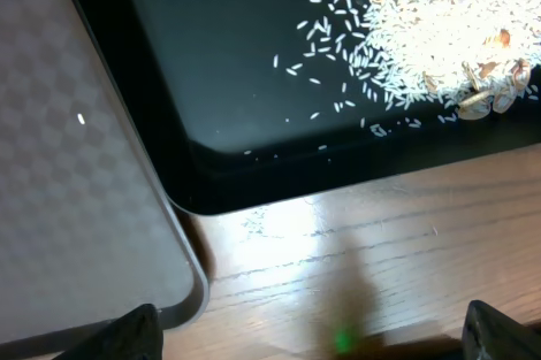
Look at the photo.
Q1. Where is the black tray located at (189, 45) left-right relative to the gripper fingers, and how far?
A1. Around 6.9 cm to the left.

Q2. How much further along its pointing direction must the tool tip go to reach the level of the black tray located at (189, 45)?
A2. Roughly 16.3 cm.

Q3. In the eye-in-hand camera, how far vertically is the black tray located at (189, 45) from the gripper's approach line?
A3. About 6.2 cm up.

